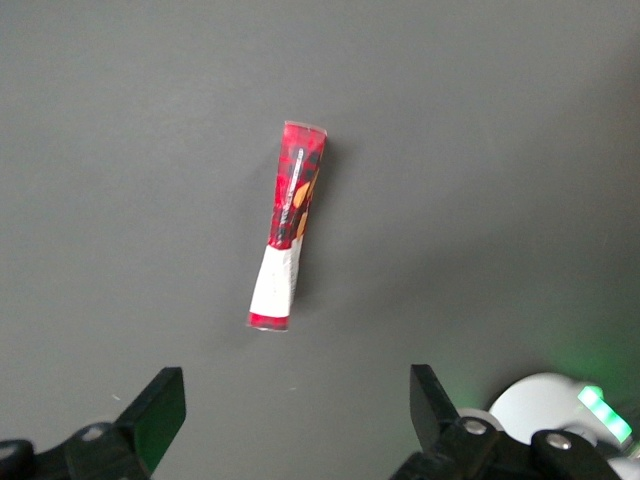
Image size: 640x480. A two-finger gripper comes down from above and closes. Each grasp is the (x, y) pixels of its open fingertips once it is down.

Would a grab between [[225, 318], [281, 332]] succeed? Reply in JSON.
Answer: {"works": false, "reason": "slips"}

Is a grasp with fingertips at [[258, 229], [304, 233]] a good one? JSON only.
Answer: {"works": true}

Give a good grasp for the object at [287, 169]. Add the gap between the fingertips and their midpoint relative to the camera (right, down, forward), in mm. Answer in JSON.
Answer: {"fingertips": [[261, 226], [304, 234]], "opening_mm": 46, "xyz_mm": [-41, -16, 406]}

